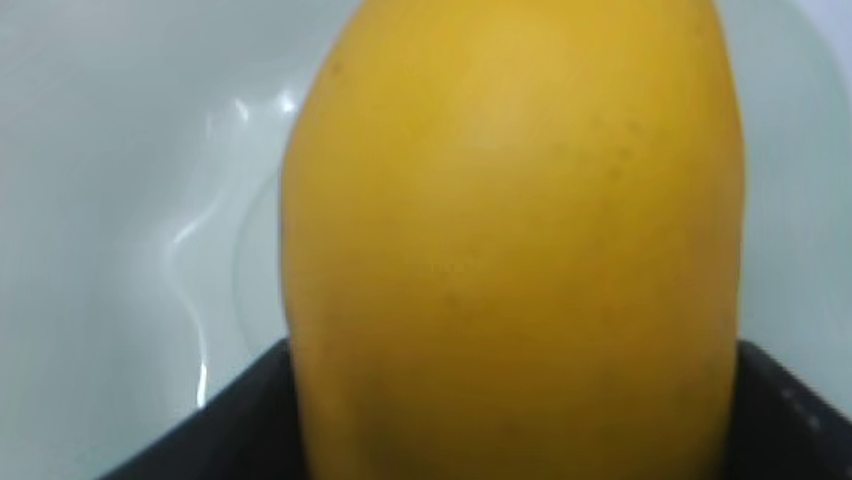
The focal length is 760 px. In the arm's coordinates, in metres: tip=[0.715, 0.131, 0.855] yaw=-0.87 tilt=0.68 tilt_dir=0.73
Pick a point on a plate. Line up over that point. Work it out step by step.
Plate: at (171, 22)
Going straight down, the gripper lands at: (514, 415)
Gap right in the image ≈ -0.089 m
Gap up in the image ≈ 0.097 m
Image right, in the arm's axes = (cos(yaw), sin(yaw)) = (cos(-0.87), sin(-0.87)) = (0.645, -0.764)
Image up, in the arm's axes = (-sin(yaw), cos(yaw)) = (0.764, 0.645)
Move = gap right × image right + gap up × image up = -0.089 × (0.645, -0.764) + 0.097 × (0.764, 0.645) = (0.017, 0.131) m
Goal = tip + move = (0.715, 0.131) + (0.017, 0.131) = (0.732, 0.262) m
Distance to move = √(0.017² + 0.131²) = 0.132 m
Lined up before the move (within 0.02 m)? 0.132 ≥ 0.02, so no
